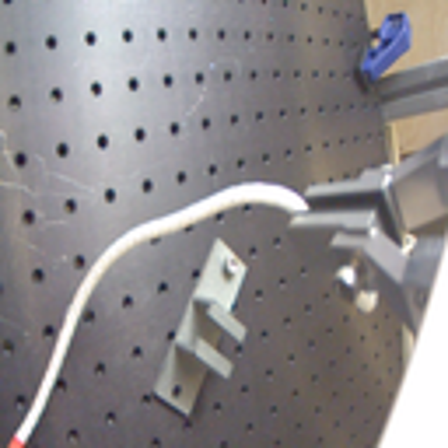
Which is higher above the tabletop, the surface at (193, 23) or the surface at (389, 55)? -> the surface at (389, 55)
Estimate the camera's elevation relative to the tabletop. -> 21 centimetres
